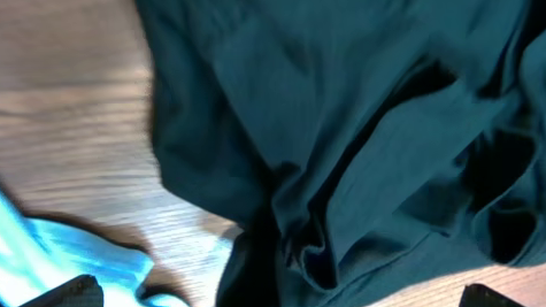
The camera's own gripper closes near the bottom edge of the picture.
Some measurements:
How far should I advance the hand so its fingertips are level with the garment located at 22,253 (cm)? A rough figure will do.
9 centimetres or so.

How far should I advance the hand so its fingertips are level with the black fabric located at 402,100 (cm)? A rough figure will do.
11 centimetres or so.

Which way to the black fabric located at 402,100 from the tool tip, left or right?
Right for the black fabric located at 402,100.

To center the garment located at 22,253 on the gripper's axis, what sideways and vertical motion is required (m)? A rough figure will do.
Go 0.14 metres to the left and 0.06 metres down.

